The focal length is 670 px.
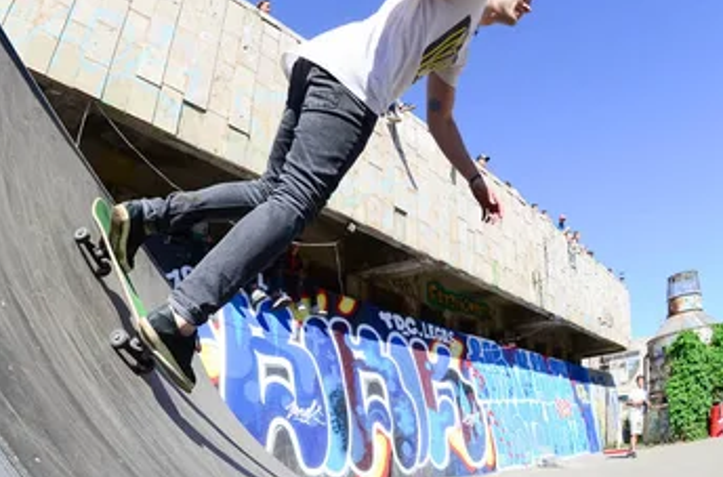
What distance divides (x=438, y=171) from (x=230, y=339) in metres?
5.82

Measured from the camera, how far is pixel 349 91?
2149 millimetres

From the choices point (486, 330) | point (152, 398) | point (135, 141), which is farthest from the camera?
point (486, 330)

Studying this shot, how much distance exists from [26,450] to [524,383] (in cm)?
1810

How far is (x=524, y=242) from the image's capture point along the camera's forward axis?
17040mm

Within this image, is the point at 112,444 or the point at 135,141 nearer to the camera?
the point at 112,444

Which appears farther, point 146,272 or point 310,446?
point 310,446

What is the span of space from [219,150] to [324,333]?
12.7 feet

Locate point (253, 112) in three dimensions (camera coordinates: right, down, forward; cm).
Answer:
(-146, -170, 878)

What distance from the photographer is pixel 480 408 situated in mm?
15117

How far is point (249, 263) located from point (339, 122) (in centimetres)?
56

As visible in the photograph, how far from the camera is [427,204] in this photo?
12370 millimetres

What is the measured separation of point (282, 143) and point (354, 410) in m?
8.87

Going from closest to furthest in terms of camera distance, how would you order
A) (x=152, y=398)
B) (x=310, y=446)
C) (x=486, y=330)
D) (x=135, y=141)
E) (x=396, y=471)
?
(x=152, y=398)
(x=135, y=141)
(x=310, y=446)
(x=396, y=471)
(x=486, y=330)

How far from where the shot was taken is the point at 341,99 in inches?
84.5

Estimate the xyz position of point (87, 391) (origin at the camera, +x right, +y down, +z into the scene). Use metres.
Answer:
(-0.57, 0.32, 1.34)

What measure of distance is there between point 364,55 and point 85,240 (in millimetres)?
1108

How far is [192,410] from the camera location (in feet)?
7.61

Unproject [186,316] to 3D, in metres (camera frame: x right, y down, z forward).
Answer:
(-0.49, 0.22, 1.85)

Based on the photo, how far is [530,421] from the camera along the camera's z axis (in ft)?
59.0

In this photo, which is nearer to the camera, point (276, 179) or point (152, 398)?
point (152, 398)

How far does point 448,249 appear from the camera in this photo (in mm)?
12862

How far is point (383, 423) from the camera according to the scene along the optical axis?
1136 cm
